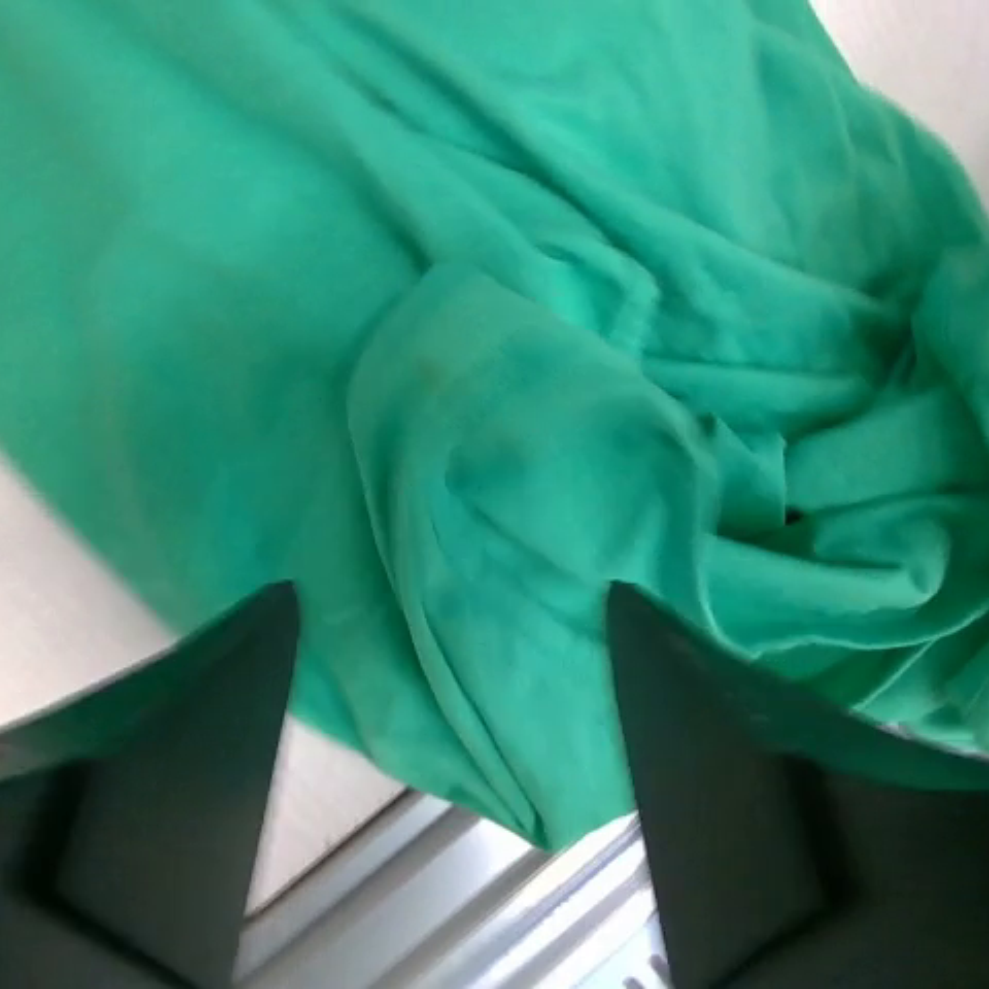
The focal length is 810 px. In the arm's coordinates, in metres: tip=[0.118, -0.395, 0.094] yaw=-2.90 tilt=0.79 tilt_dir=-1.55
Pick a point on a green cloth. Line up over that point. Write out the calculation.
Green cloth: pixel (441, 314)
Going straight down, the gripper lands at: (408, 552)
Offset right in the image ≈ 0.008 m
Offset up in the image ≈ 0.056 m
Image right, in the arm's axes = (cos(yaw), sin(yaw)) = (cos(-2.90), sin(-2.90)) = (-0.971, -0.239)
Image up, in the arm's axes = (-sin(yaw), cos(yaw)) = (0.239, -0.971)
Move = offset right × image right + offset up × image up = 0.008 × (-0.971, -0.239) + 0.056 × (0.239, -0.971) = (0.006, -0.056) m
Goal = tip + move = (0.118, -0.395) + (0.006, -0.056) = (0.124, -0.451) m
Distance to move = √(0.006² + (-0.056)²) = 0.056 m
Lined up to begin with (within 0.02 m)? 0.056 ≥ 0.02, so no
